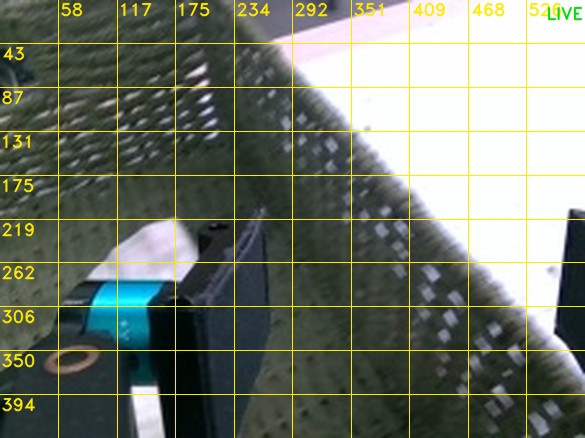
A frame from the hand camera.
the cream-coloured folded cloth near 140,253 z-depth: 0.252 m
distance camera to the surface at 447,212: 0.322 m
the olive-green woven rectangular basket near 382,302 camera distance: 0.213 m
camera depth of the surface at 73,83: 0.297 m
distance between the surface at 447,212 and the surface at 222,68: 0.149 m
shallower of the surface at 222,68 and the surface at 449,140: The surface at 222,68
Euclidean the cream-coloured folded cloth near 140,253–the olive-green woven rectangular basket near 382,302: 0.109 m
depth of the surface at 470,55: 0.432 m
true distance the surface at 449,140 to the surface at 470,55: 0.109 m
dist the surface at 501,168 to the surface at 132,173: 0.228 m
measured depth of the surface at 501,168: 0.343 m
